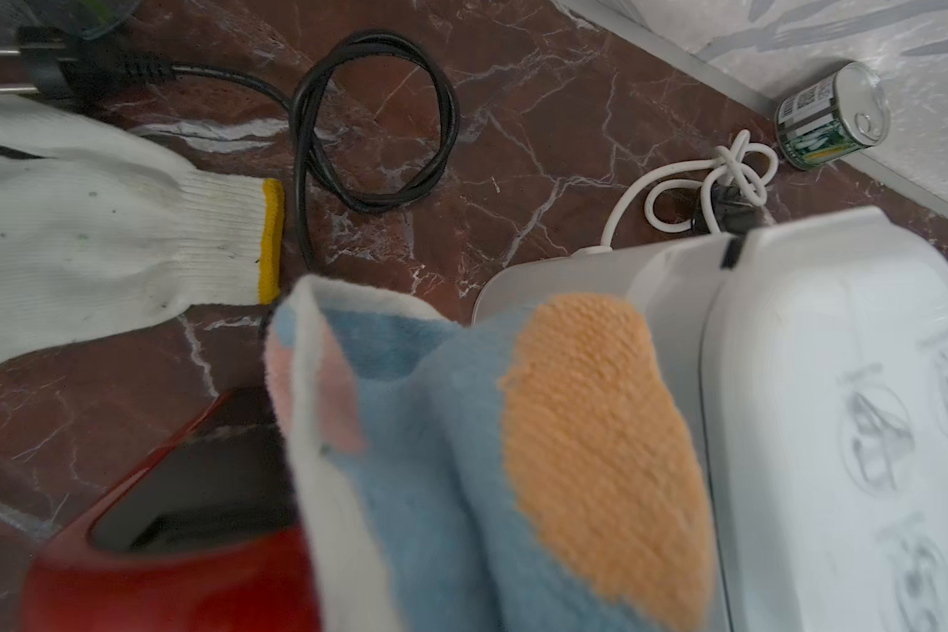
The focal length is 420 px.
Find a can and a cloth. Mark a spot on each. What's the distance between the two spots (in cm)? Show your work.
Can: pixel (833, 119), depth ≈ 37.6 cm
Cloth: pixel (505, 506), depth ≈ 5.0 cm
Difference across the image ≈ 31.1 cm
Depth difference = 37.6 - 5.0 = 32.6 cm
Total distance = sqrt(difference across the image^2 + depth difference^2) = sqrt(31.1^2 + 32.6^2) = 45.1 cm
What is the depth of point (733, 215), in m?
0.368
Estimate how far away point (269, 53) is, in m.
0.270
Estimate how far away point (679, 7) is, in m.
0.374
